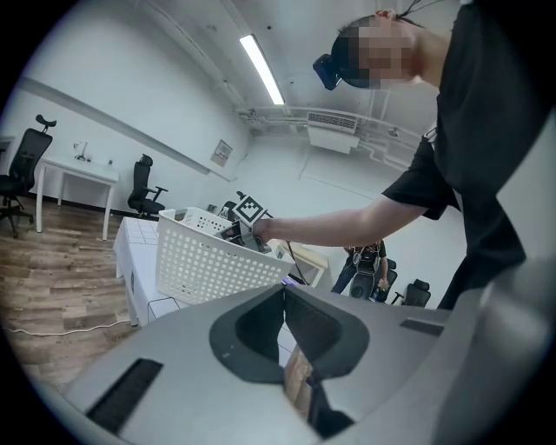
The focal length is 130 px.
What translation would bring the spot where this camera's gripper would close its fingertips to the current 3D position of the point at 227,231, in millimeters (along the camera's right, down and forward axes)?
(-145, -27, 213)

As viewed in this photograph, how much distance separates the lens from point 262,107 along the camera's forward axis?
2.150 metres

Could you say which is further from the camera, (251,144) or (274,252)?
(251,144)

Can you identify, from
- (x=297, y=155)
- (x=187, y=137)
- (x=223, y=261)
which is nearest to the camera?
(x=223, y=261)

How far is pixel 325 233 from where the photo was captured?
306 mm

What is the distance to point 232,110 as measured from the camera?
8.077ft

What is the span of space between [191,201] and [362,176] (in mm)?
3839

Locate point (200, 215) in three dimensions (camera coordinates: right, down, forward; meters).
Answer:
(-0.303, -0.021, 0.451)

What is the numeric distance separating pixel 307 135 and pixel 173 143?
2.880 metres

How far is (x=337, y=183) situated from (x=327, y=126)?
114.5 centimetres

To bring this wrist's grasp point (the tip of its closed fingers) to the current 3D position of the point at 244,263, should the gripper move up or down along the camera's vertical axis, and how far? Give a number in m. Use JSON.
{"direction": "down", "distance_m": 0.043}

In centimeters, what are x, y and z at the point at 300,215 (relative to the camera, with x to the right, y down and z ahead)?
(41.5, -11.8, 272.9)

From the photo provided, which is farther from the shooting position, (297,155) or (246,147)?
(246,147)

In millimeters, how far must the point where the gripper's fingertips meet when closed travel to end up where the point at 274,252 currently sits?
388

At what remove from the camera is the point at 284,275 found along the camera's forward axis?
319 mm

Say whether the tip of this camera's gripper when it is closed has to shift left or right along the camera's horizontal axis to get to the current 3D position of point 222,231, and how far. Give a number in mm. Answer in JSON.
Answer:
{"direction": "left", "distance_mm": 155}

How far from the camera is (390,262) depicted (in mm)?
1883

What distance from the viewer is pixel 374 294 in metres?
1.800

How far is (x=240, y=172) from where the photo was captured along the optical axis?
3.381 meters

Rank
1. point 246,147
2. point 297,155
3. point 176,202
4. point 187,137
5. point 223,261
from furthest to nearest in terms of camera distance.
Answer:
1. point 246,147
2. point 297,155
3. point 176,202
4. point 187,137
5. point 223,261

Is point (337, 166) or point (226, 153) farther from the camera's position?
point (226, 153)

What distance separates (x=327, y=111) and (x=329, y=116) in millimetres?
186

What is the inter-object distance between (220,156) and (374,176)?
3.533 meters

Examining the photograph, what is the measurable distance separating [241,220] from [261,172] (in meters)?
3.135

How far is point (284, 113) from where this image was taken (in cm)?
235.6

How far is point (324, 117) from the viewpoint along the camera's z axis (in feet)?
6.087

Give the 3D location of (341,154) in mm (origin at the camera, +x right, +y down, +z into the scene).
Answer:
(1380, -1516, 2599)
